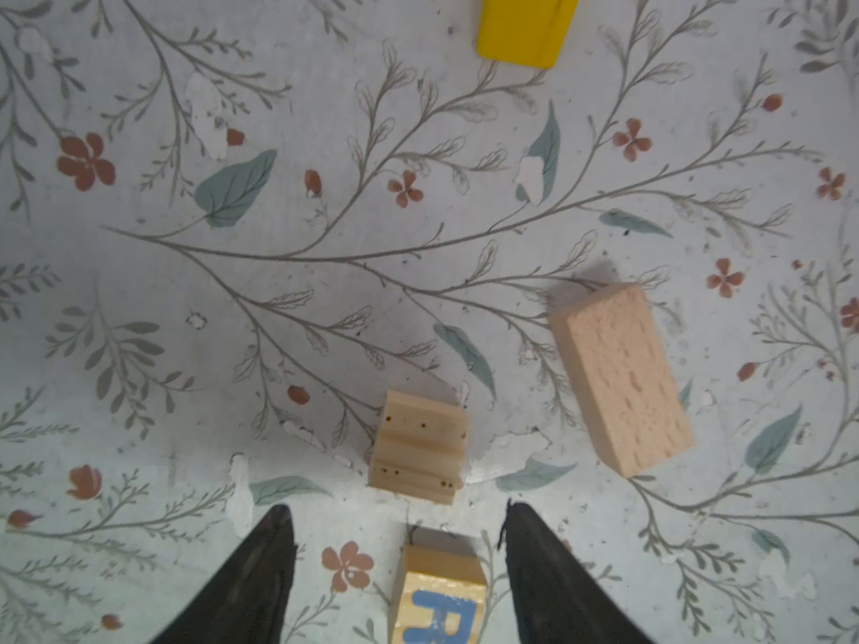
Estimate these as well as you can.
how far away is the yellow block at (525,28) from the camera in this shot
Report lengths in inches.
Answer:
5 inches
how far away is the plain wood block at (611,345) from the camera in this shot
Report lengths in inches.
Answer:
5 inches
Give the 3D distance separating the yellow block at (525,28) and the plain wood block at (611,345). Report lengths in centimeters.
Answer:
11 centimeters
